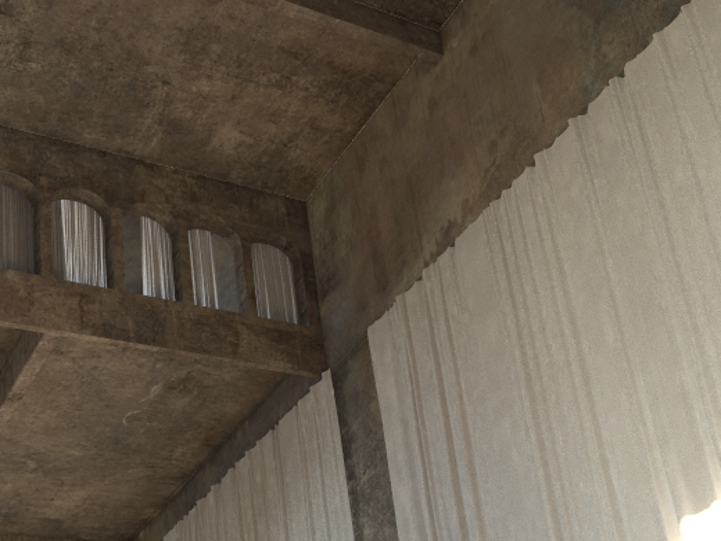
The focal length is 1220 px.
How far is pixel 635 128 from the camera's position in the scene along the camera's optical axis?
36.7 feet

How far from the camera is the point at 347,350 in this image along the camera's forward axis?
15.5 meters

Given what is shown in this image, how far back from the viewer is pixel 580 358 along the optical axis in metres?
11.2

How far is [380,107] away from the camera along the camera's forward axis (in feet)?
52.2

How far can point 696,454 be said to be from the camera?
9642 millimetres

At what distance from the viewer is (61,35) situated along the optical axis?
47.2 ft

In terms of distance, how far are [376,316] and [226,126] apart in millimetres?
3123

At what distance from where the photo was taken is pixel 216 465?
1847 cm

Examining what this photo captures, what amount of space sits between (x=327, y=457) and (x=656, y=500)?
5.96 meters

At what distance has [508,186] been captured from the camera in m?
13.1

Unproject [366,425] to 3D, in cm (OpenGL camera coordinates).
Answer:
(7, -187, -1473)

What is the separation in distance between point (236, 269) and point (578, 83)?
5.79m

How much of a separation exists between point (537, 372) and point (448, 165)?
11.1ft

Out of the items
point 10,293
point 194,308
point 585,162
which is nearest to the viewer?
point 585,162

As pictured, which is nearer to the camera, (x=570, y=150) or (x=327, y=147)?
(x=570, y=150)

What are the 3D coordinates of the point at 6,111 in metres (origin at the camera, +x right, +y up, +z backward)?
(-4.20, 1.84, -15.26)

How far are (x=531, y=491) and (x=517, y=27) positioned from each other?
5100 millimetres

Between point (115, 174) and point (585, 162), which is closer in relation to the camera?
point (585, 162)

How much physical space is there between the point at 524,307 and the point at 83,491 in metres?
9.81

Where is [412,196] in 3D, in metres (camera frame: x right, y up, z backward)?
(0.62, 0.86, -14.79)

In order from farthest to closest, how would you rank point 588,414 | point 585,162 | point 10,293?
point 10,293 → point 585,162 → point 588,414

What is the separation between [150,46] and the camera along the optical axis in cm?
1466

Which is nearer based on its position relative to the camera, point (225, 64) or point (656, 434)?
point (656, 434)
